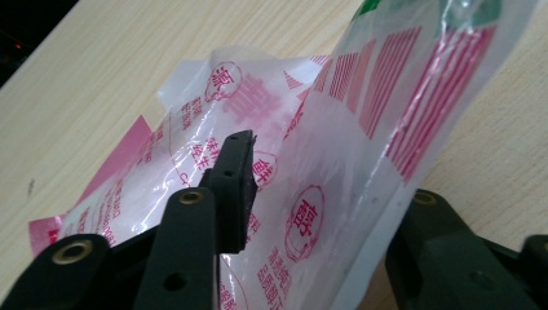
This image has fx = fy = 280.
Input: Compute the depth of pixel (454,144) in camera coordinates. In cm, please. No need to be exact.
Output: Maybe 10 centimeters.
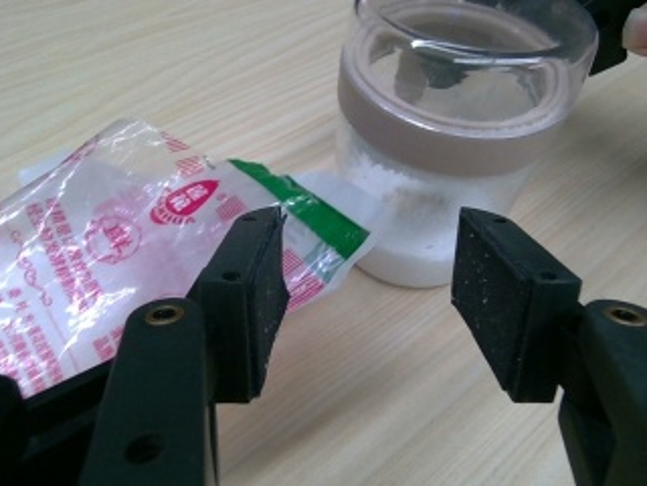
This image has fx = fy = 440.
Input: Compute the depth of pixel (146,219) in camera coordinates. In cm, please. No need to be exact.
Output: Maybe 17 centimeters.
